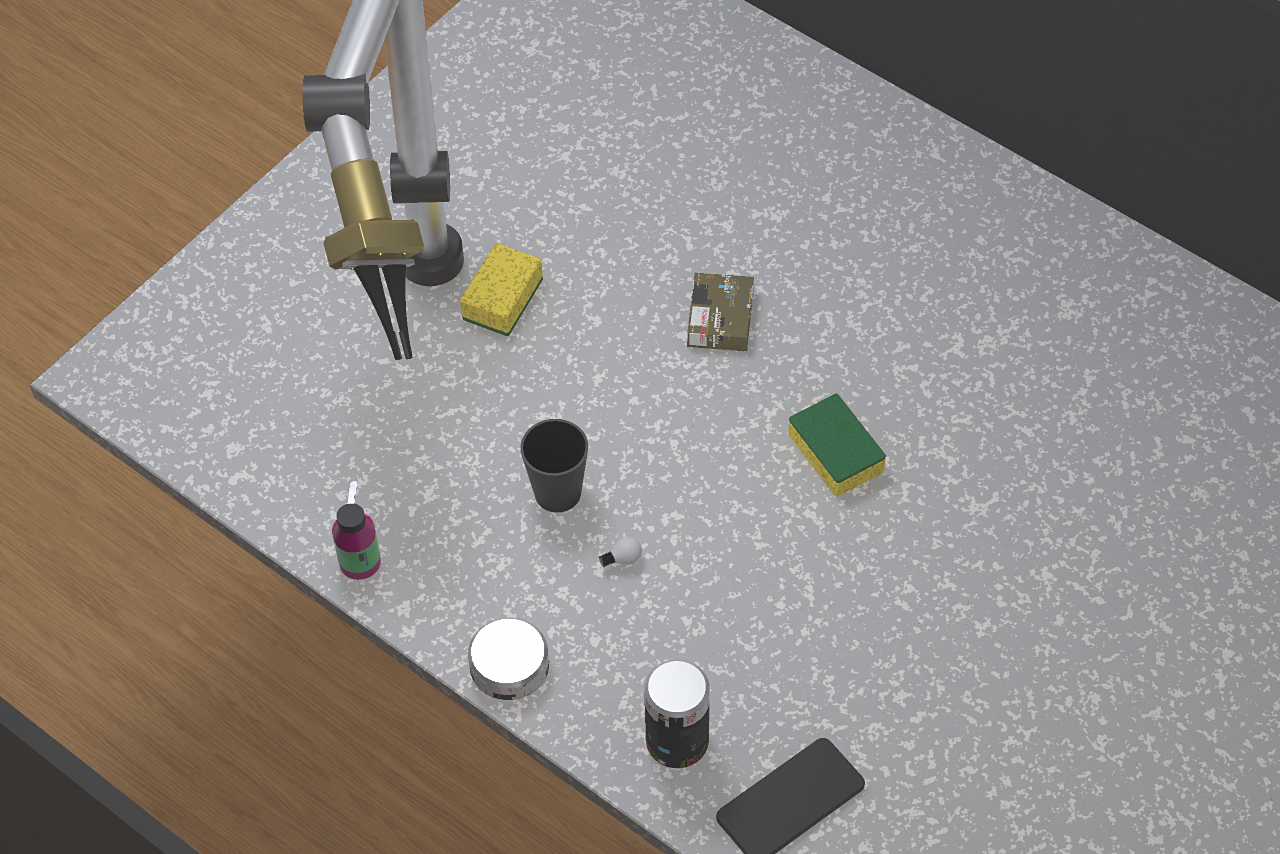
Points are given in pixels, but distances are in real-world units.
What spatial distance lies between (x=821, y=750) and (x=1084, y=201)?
81.2 centimetres

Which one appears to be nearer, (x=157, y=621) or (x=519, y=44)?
(x=519, y=44)

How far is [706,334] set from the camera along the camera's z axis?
9.592 ft

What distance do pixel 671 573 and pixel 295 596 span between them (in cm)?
98.3

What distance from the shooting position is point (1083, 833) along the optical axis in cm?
259.9

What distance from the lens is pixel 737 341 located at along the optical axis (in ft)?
9.61

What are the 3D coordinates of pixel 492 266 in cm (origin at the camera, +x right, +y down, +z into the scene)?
(-17.2, -18.7, 296.8)

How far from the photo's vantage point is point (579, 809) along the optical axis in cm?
341.6

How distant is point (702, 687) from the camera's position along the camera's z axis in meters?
2.56

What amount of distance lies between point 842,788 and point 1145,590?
0.41 m

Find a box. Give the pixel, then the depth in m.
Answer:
[720, 312], 2.941 m

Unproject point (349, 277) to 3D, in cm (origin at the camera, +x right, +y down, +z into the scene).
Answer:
(-34.4, -17.7, 301.2)

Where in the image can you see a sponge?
[836,444]

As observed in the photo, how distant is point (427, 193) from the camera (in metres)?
2.87

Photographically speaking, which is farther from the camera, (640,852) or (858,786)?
(640,852)

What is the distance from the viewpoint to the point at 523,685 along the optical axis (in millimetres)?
2670

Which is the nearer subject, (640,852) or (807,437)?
(807,437)

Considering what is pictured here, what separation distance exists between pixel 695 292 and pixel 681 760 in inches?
23.63

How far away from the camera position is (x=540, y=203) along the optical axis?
3.07 metres
